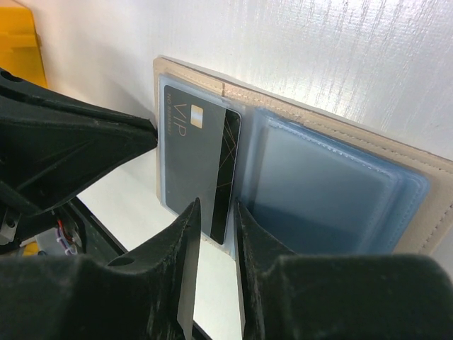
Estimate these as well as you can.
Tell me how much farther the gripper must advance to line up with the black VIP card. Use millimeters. 31 mm
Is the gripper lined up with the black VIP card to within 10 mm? no
